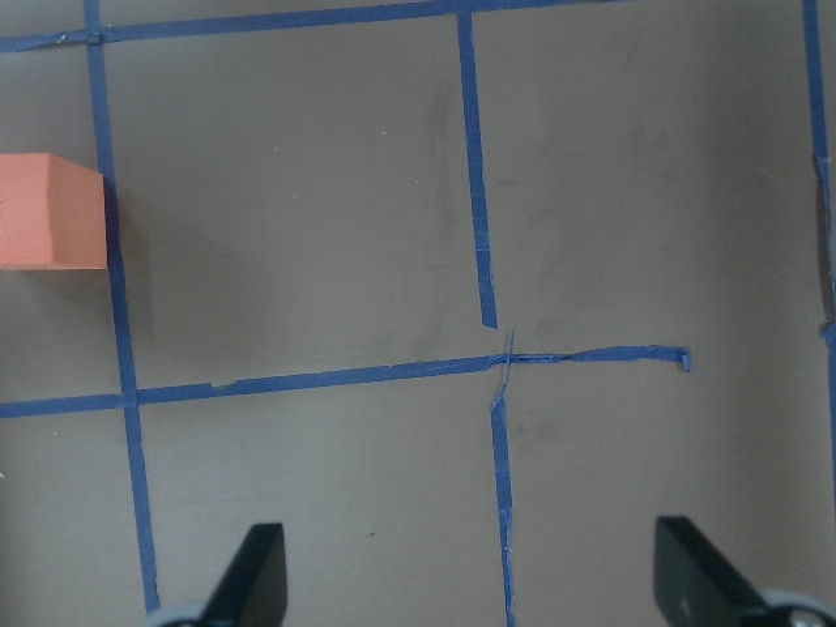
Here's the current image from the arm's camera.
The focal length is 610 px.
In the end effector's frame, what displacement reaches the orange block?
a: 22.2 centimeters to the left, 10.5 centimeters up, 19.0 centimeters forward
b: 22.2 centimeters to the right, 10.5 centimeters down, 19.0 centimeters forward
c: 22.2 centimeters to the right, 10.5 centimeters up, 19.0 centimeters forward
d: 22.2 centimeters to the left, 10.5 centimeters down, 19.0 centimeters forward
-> a
